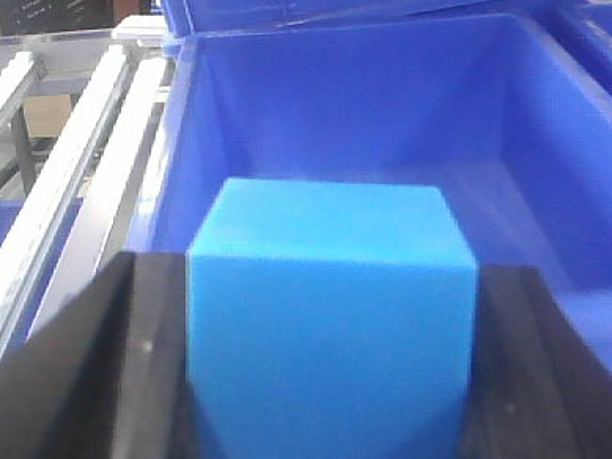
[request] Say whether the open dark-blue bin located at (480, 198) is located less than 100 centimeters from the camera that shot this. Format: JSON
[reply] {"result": true}
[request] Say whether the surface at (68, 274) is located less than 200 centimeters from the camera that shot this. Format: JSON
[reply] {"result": true}
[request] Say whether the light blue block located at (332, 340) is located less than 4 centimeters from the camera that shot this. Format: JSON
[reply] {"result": false}
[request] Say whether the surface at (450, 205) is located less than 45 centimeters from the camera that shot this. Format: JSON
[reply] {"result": false}
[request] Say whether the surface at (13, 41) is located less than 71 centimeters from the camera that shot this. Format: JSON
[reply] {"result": false}
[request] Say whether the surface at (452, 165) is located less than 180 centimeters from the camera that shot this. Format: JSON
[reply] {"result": true}
